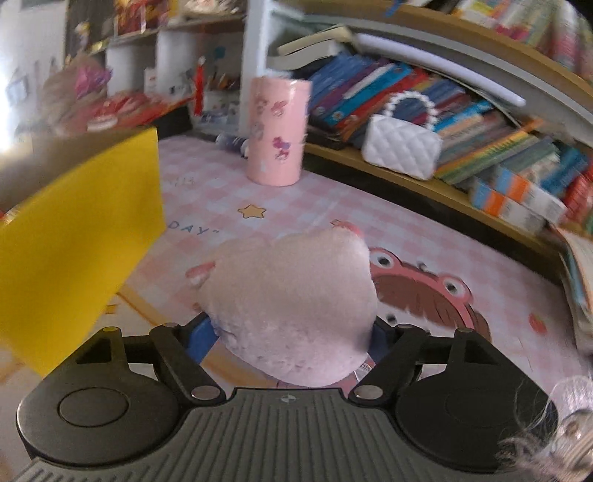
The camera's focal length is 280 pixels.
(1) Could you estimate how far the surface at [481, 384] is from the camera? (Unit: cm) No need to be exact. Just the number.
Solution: 5
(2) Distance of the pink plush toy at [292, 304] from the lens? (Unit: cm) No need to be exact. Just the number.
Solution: 11
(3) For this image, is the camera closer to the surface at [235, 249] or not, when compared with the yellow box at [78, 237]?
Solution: Yes.
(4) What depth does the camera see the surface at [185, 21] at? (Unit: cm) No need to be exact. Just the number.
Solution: 54
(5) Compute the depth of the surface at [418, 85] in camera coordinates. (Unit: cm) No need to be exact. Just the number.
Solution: 38
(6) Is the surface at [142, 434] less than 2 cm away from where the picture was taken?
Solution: No.
